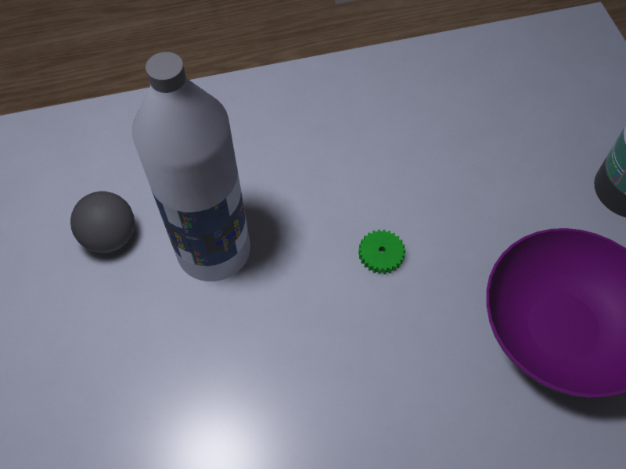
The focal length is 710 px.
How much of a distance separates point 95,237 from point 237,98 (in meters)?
0.288

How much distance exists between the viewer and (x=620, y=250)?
78.4cm

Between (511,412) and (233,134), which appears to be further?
(233,134)

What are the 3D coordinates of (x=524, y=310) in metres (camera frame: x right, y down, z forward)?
(0.238, 0.086, 0.800)

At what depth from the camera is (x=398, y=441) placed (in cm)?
73.4

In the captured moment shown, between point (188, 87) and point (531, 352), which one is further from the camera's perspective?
point (531, 352)

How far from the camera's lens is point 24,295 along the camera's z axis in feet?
2.685

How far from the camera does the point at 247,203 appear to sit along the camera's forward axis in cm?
87.7

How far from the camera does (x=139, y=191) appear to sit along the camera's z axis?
2.912 feet

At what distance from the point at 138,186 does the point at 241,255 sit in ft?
0.587

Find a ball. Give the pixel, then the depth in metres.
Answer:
(102, 222), 0.790 metres

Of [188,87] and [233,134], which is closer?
[188,87]

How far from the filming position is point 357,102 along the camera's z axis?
95.6cm

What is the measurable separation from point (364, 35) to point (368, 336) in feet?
4.269

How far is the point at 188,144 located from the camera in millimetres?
614

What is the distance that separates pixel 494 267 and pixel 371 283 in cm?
14.0

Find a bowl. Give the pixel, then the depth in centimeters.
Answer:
[563, 310], 80.0 centimeters

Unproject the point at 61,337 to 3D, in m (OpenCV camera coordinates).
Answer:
(-0.280, 0.114, 0.793)

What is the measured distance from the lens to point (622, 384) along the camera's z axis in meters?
0.724
